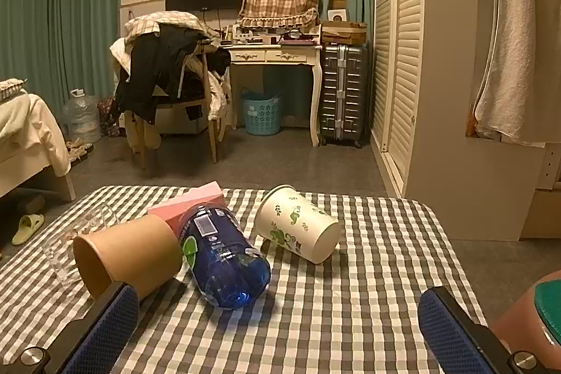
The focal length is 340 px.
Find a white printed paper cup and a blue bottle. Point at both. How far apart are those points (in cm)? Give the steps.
White printed paper cup: pixel (290, 219), depth ≈ 35.9 cm
Blue bottle: pixel (232, 274), depth ≈ 28.4 cm
Offset in the image plane ≈ 6.6 cm
Depth offset = 35.9 − 28.4 = 7.5 cm
Total distance = √(offset in the image plane² + depth offset²) = √(6.6² + 7.5²) = 10.0 cm
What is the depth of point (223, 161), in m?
2.065
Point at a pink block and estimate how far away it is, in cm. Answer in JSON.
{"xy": [172, 209], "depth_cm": 38.3}
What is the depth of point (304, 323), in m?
0.288
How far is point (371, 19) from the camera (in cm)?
224.9
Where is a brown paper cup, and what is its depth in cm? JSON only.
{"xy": [138, 251], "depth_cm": 28.3}
